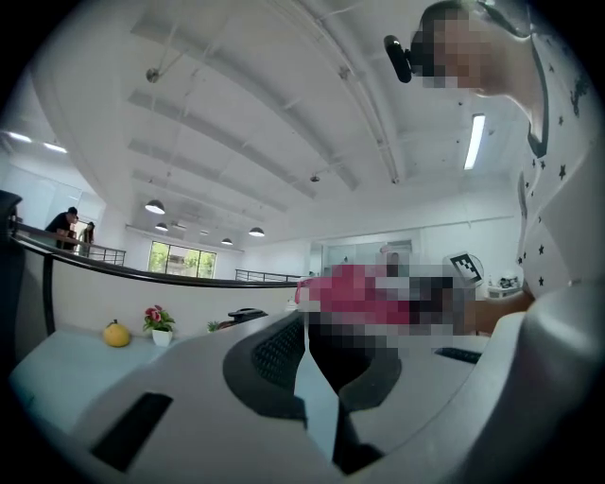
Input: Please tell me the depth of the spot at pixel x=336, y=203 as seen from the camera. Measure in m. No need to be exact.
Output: 4.4 m.
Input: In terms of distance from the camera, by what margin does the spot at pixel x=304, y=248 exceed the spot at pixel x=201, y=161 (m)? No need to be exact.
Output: 2.0 m.
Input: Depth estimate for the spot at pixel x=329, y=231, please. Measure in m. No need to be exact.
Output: 4.4 m.
